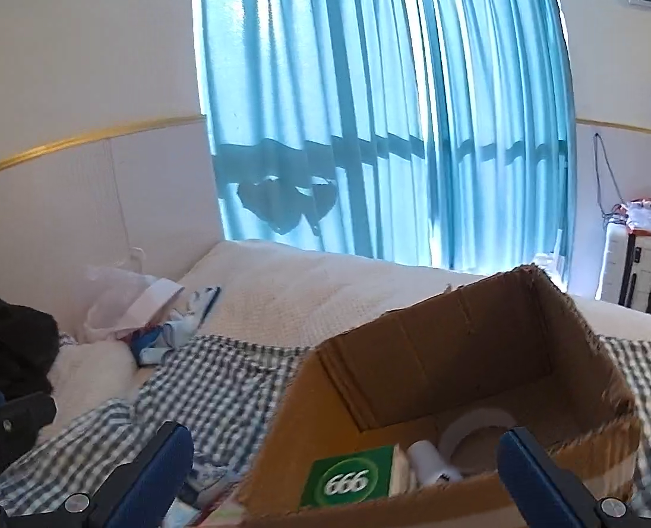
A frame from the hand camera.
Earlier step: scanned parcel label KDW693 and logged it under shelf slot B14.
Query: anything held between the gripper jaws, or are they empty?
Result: The gripper isn't holding anything.
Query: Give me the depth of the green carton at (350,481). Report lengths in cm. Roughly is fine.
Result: 28
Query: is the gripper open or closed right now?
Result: The gripper is open.
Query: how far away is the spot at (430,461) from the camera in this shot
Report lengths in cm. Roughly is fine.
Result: 30
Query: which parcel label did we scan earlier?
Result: Label KDW693
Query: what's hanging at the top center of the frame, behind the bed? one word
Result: Curtains
